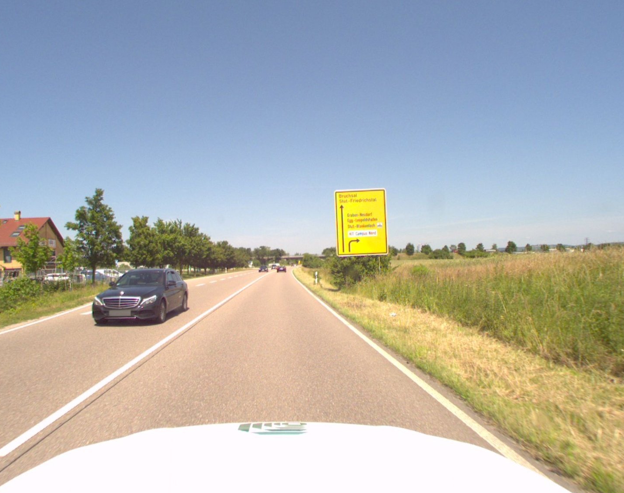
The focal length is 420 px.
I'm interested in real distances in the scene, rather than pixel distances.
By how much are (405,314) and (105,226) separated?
101 ft

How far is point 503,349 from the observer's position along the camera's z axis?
7.34m

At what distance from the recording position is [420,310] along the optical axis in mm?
12484

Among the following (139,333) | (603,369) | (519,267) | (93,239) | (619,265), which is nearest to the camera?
(603,369)

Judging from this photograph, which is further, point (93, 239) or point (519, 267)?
point (93, 239)

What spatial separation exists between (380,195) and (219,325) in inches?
593

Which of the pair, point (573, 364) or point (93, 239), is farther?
point (93, 239)

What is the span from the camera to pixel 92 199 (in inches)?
1314

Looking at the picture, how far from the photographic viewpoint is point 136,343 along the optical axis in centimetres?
790

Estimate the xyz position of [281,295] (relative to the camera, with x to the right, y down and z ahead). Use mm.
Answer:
(-1624, 2370, 20526)

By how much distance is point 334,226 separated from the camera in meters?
23.1

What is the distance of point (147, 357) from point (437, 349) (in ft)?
15.7

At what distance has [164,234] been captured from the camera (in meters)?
53.2

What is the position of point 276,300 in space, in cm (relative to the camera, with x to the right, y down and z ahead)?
(-162, 224, 1762)

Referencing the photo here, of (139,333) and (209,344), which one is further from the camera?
(139,333)

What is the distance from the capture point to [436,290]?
1232 centimetres

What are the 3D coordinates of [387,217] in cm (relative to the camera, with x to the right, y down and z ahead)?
(382, -151, 2295)

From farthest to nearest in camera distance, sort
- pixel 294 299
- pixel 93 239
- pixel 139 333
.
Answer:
pixel 93 239 → pixel 294 299 → pixel 139 333

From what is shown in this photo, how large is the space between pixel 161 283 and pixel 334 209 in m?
14.7

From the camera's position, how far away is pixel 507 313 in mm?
8583

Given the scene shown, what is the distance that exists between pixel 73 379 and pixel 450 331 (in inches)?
278

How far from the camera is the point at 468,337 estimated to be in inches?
332

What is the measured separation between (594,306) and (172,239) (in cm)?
5200
